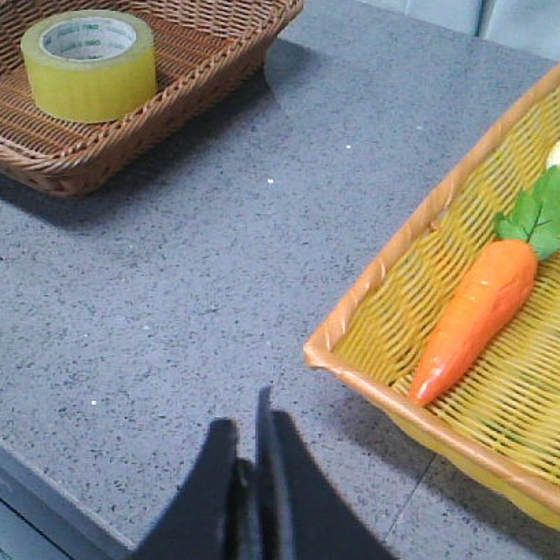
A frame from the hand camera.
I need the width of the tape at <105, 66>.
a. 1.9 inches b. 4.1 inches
b. 4.1 inches
